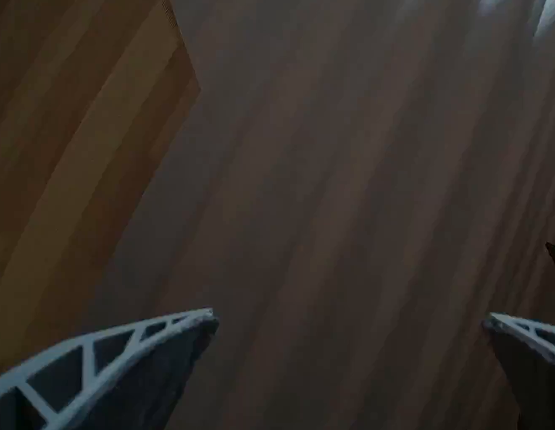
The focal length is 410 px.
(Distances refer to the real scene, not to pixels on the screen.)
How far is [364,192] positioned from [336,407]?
0.531 metres

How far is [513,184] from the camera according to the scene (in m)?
1.063

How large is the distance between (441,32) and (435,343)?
0.876 meters

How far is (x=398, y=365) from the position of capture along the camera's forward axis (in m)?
0.994

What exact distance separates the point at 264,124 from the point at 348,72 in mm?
271

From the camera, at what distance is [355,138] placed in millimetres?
1043

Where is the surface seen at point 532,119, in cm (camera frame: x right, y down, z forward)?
(75.4, -28.7, 109.0)

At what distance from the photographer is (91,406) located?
0.068m

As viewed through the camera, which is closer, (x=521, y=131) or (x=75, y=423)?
(x=75, y=423)

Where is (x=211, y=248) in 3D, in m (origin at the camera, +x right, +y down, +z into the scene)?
(-0.157, 0.080, 0.992)

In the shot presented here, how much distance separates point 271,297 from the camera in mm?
991

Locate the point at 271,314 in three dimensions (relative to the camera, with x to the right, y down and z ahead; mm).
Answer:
(-20, 238, 986)

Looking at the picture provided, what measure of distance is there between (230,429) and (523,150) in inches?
42.50

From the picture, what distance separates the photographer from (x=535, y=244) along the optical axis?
1.067 metres

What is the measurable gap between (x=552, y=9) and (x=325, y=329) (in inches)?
49.81

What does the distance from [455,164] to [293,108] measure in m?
0.462

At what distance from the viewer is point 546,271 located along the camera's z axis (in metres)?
1.067

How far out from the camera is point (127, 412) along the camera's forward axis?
3.09 inches

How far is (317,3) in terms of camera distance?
1.075m
